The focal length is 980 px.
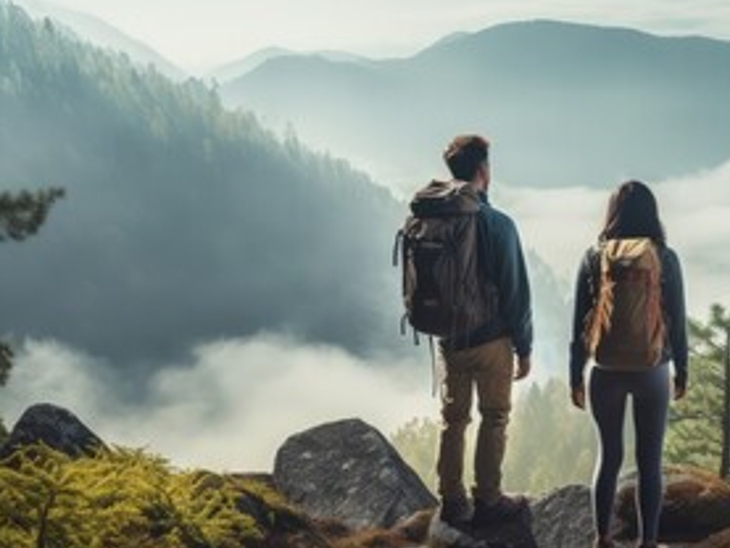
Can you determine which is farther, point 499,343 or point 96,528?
point 499,343

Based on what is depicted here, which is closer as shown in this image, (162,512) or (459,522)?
(162,512)

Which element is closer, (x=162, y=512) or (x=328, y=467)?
(x=162, y=512)

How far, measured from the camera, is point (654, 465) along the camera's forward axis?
7.45 meters

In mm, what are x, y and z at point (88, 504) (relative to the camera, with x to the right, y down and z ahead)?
(-1364, 1162, 5237)

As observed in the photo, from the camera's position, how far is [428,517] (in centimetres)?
952

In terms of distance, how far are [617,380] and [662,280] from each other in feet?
2.83

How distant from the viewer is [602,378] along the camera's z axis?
7.54 m

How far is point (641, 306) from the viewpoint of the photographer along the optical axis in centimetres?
727

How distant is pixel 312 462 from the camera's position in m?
11.7

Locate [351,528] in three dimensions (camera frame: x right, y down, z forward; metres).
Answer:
(-0.12, 2.59, 10.14)

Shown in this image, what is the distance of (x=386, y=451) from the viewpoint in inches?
463

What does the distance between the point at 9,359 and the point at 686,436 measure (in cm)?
1817

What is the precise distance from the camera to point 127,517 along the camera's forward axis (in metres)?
5.40

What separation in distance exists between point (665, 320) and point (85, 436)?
5640 mm

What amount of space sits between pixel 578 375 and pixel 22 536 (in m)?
4.74

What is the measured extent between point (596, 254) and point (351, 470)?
16.3 ft

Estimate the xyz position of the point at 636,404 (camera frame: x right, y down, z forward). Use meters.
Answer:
(2.12, 1.02, 7.45)

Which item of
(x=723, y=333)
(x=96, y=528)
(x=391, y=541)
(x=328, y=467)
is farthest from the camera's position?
(x=723, y=333)

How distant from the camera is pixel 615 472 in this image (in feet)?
25.0

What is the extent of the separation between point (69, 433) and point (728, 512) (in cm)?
605

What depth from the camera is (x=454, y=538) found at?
780 cm

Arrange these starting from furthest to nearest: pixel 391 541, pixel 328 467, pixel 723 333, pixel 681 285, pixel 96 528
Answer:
1. pixel 723 333
2. pixel 328 467
3. pixel 391 541
4. pixel 681 285
5. pixel 96 528
